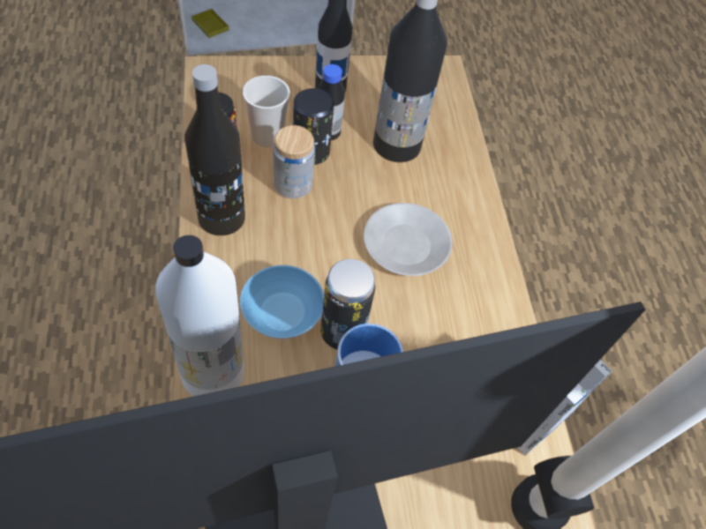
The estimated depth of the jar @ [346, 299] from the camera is 87.5 centimetres.
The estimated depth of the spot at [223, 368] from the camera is 86.8 centimetres.
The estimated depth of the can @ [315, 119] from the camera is 109.1 centimetres.
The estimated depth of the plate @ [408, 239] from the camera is 111.4 centimetres.
